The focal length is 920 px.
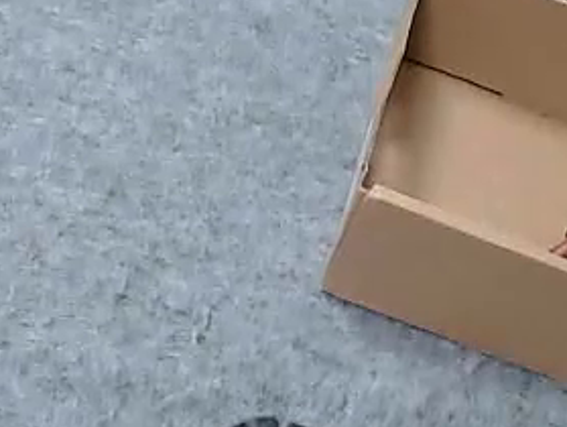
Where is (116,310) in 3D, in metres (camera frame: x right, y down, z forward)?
(-0.065, 0.038, 0.362)

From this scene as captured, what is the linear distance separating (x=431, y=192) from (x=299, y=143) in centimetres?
6.9

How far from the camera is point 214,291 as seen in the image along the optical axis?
37.4 centimetres

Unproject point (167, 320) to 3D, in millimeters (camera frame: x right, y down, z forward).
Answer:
(-45, 42, 362)

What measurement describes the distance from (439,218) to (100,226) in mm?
142

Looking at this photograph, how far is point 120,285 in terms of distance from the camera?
0.37m

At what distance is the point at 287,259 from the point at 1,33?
0.18 meters

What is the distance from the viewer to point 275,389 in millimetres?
350

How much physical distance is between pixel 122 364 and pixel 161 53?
17.8cm

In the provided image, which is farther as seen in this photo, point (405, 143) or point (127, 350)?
point (405, 143)

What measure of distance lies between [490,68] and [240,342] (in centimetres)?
22.7

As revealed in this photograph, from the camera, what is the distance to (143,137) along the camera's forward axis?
424 millimetres

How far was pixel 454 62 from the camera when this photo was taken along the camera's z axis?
50.0 cm

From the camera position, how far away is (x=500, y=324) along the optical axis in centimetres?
37.3

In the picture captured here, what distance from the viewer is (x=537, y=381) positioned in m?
0.37

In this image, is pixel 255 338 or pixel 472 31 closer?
pixel 255 338

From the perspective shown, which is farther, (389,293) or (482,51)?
(482,51)

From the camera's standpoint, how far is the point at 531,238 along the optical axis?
434 mm

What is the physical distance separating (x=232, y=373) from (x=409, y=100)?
19.9 cm

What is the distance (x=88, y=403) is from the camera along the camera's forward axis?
33.5 cm

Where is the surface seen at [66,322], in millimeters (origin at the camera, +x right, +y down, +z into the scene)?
(-83, 42, 355)
